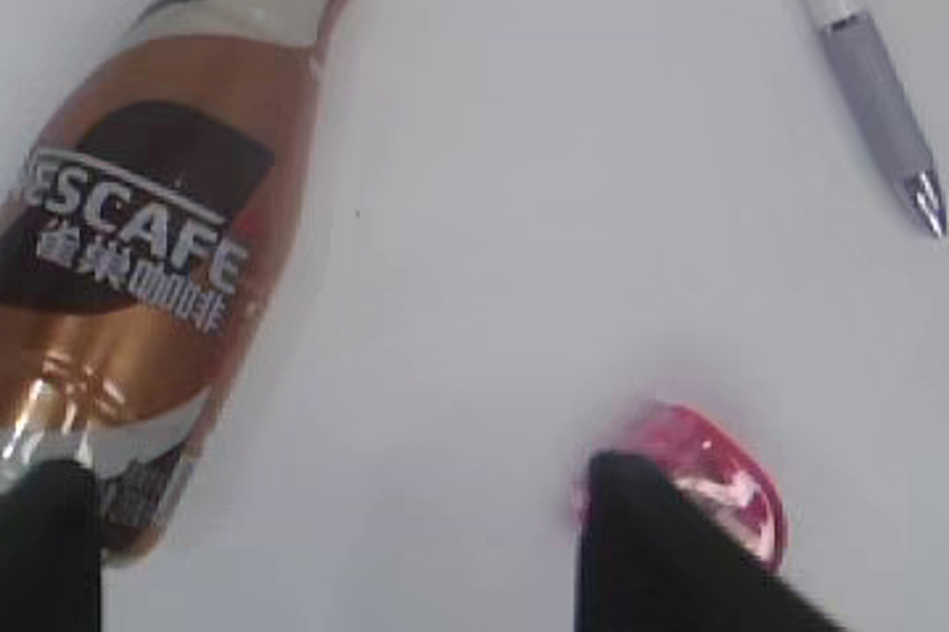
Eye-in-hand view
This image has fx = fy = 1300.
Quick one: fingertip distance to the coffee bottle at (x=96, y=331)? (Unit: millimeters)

124 mm.

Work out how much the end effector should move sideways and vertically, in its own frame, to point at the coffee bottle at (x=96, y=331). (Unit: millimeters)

Left 44 mm / down 33 mm.

